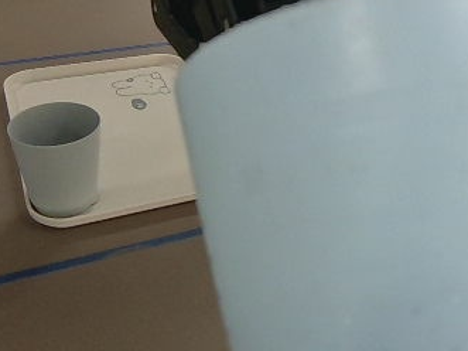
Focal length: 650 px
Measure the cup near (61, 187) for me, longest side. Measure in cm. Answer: Roughly 10.3 cm.
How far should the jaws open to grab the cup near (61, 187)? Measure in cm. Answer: roughly 6.7 cm
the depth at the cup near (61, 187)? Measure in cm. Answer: The cup near (61, 187) sits about 56.6 cm away.
